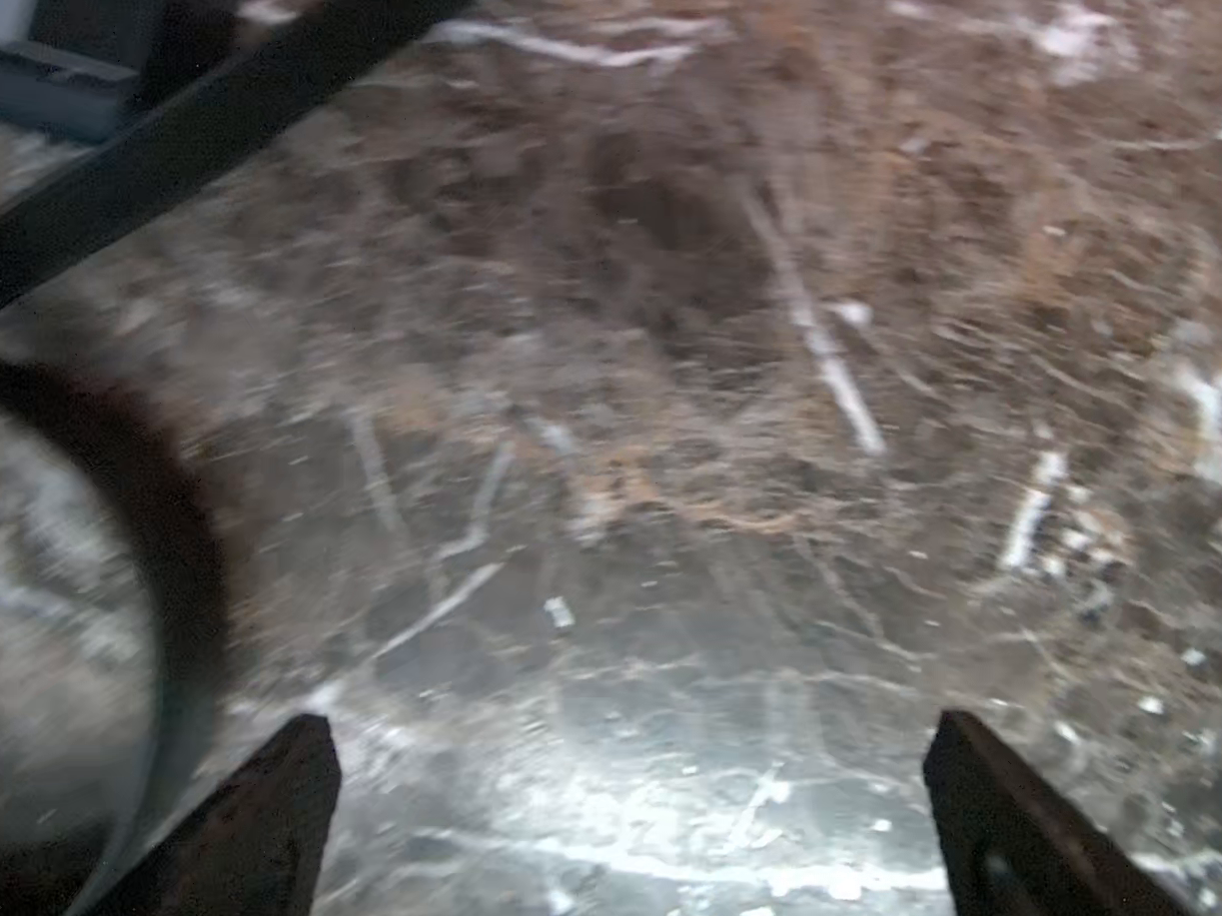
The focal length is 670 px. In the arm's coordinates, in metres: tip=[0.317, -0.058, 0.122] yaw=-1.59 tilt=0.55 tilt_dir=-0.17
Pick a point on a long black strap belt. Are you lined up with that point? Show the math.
Long black strap belt: at (0, 258)
Going straight down, the gripper lands at: (596, 576)
Offset right in the picture ≈ -0.157 m
Offset up in the picture ≈ 0.083 m
Picture right, in the arm's axes = (cos(yaw), sin(yaw)) = (cos(-1.59), sin(-1.59)) = (-0.019, -1.000)
Picture up, in the arm's axes = (-sin(yaw), cos(yaw)) = (1.000, -0.019)
Move = offset right × picture right + offset up × picture up = -0.157 × (-0.019, -1.000) + 0.083 × (1.000, -0.019) = (0.086, 0.155) m
Target = tip + move = (0.317, -0.058) + (0.086, 0.155) = (0.403, 0.097) m
Distance to move = √(0.086² + 0.155²) = 0.177 m
Lined up (within 0.02 m)? 0.177 ≥ 0.02, so no
